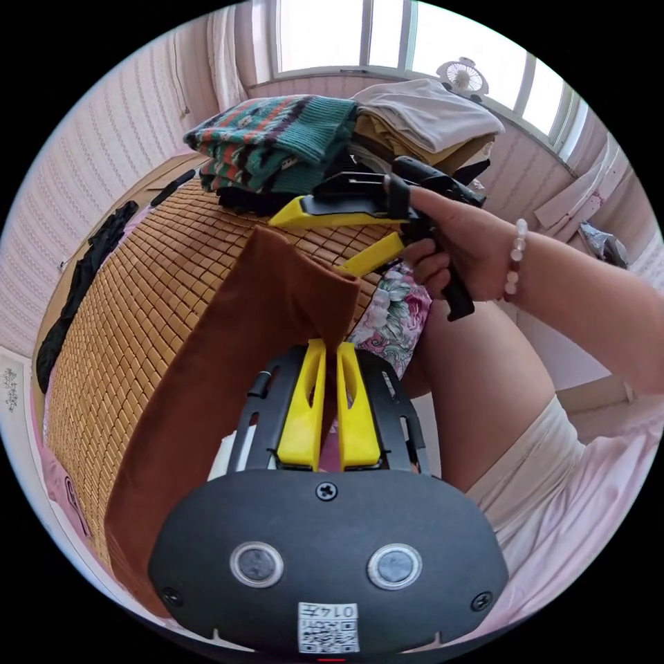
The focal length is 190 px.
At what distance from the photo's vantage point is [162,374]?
24.4 centimetres

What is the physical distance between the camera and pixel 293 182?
1.014 feet

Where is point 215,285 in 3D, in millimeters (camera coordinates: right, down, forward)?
(-207, -94, 297)

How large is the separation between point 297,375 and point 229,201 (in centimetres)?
49.3

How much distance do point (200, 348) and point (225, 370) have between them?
0.182 ft

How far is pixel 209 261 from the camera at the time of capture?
12.58 inches

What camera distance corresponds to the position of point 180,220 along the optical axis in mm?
383

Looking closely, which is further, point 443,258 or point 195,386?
point 195,386

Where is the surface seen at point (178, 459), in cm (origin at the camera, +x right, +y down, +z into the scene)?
(-21.9, 17.1, 18.9)

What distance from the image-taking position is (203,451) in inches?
7.77

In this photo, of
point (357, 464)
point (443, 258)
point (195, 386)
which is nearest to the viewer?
point (357, 464)

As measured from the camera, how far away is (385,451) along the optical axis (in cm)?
6.2

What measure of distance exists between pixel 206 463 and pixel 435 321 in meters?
0.398

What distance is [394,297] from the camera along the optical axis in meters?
0.295

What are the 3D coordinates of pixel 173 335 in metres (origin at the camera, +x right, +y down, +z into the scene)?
(-0.275, -0.007, 0.268)

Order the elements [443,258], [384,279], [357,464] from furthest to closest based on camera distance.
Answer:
[384,279], [443,258], [357,464]

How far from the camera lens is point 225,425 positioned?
0.212 m

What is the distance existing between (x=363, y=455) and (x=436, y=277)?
0.556ft

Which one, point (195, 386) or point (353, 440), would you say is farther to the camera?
point (195, 386)

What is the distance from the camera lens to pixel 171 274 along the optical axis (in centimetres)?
31.6

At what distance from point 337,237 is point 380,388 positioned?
32.4 centimetres

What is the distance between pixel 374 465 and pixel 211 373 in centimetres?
24.9

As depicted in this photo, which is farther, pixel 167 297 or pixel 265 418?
pixel 167 297
